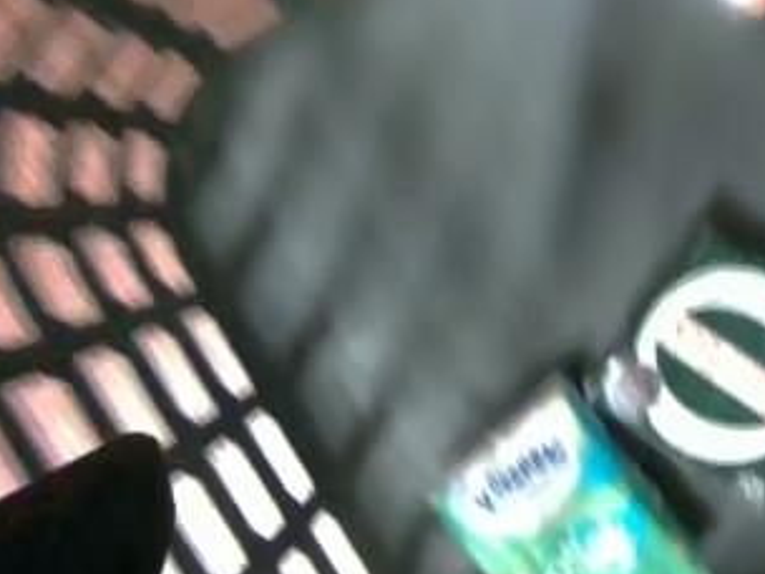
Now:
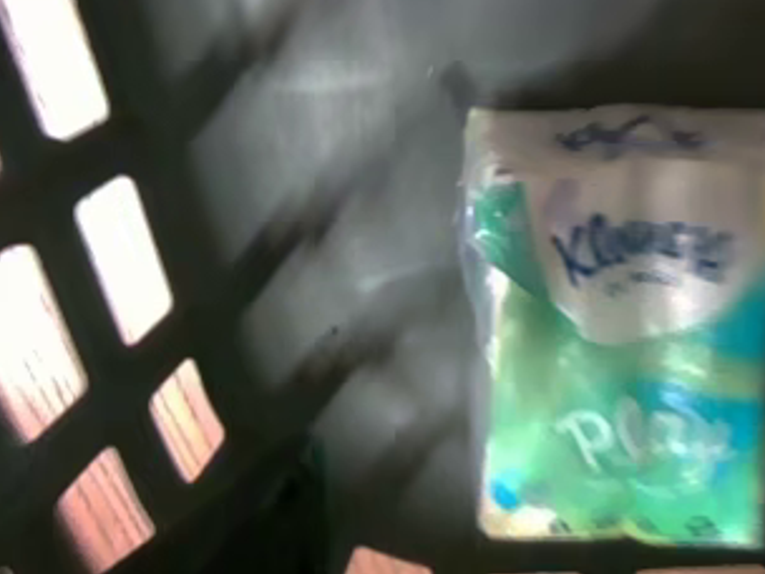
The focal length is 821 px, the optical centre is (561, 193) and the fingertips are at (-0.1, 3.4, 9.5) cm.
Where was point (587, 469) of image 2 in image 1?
out of view
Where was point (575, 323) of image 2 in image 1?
[515, 525]
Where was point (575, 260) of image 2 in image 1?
[491, 504]
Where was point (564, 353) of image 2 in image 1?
[519, 542]
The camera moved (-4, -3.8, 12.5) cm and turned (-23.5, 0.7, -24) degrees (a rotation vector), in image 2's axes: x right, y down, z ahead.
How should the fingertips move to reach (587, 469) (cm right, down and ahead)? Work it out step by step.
In image 1: out of view, so can't triangulate
Estimated depth ~ 13.5 cm
Right of the camera = (x - centre x) * depth / focal length = (587 - 561) * 13.5 / 821 = 0.4 cm
Down from the camera = (y - centre y) * depth / focal length = (469 - 193) * 13.5 / 821 = 4.5 cm
Offset = (right, down, depth) - fingertips = (0.4, 4.5, 13.5) - (-0.1, 3.4, 9.5) = (0.5, 1.1, 4.0) cm
Between the fingers? no
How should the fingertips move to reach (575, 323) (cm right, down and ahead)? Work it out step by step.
In image 1: (515, 525)
Lens distortion: small
Without the rotation = (515, 525) rotated by (23.5, -0.7, 24) degrees = (453, 136)
Shift in y = 136 - 323 = -187 px
Pixels from centre = 136 - 193 = -57 px
Depth = (focal length * move down - pixels from centre * move ahead) / shift = (821 * (-3.8) - (-57) * 12.5) / (-187) = (-3119.8 - (-712.5)) / (-187) = -2407.3 / (-187) = 12.9 cm
Right of the camera = (x - centre x) * depth / focal length = (575 - 561) * 12.9 / 821 = 0.2 cm
Down from the camera = (y - centre y) * depth / focal length = (323 - 193) * 12.9 / 821 = 2.0 cm
Offset = (right, down, depth) - fingertips = (0.2, 2.0, 12.9) - (-0.1, 3.4, 9.5) = (0.3, -1.4, 3.4) cm
Between the fingers? no
